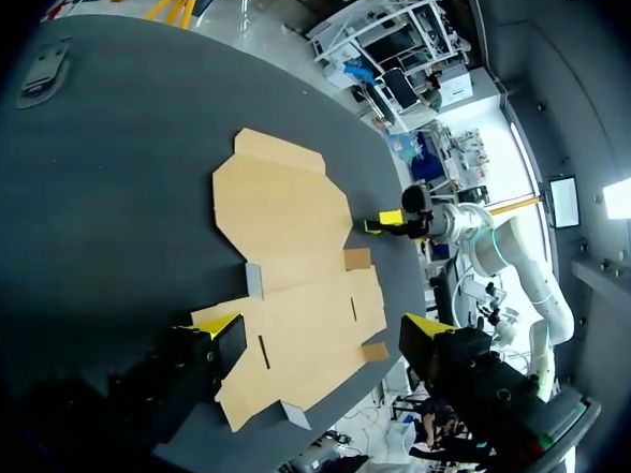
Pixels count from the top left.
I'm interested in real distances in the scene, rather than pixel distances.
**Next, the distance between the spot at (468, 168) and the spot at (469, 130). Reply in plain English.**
Measured point to point, the spot at (468, 168) and the spot at (469, 130) are 0.91 meters apart.

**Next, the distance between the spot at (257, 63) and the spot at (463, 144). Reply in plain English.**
Measured point to point, the spot at (257, 63) and the spot at (463, 144) are 4.96 meters apart.

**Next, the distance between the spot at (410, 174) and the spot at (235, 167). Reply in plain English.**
Measured point to point, the spot at (410, 174) and the spot at (235, 167) are 4.37 meters apart.

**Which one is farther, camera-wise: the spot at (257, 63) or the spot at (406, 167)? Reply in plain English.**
Of the spot at (257, 63) and the spot at (406, 167), the more distant from the viewpoint is the spot at (406, 167).

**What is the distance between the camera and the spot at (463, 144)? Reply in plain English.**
The image puts the spot at (463, 144) at a depth of 3.75 meters.

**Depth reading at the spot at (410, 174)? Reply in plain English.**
The camera sees the spot at (410, 174) at a depth of 4.01 meters.

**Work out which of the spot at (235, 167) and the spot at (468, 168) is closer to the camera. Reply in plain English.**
Of the spot at (235, 167) and the spot at (468, 168), the lower depth value goes to the spot at (235, 167).

